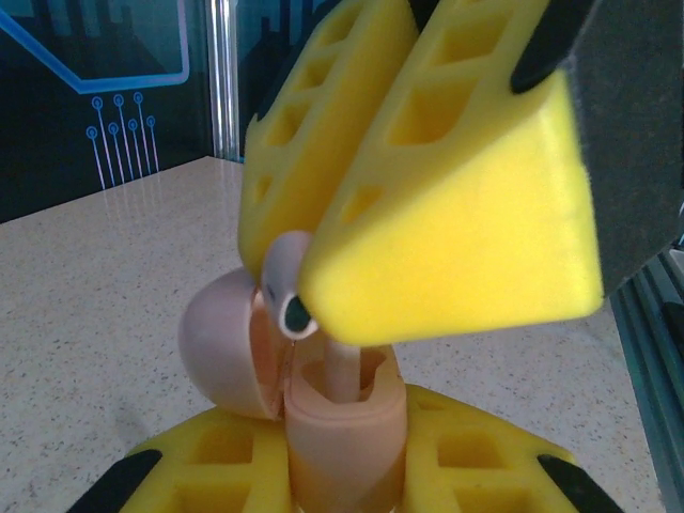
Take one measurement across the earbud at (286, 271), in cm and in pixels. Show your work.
Physical size: about 1.5 cm
Endpoints: (283, 233), (292, 339)
Size in the image = sqrt((292 - 283)^2 + (339 - 233)^2) = 106 px
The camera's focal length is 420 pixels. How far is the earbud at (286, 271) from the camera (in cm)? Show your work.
Depth = focal length * physical size / size in the image = 420 * 1.5 / 106 = 5.9 cm
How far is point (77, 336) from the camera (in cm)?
34.8
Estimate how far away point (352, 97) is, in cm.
7.2
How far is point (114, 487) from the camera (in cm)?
5.3
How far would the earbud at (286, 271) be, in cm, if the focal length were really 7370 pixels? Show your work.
Depth = focal length * physical size / size in the image = 7370 * 1.5 / 106 = 104.3 cm
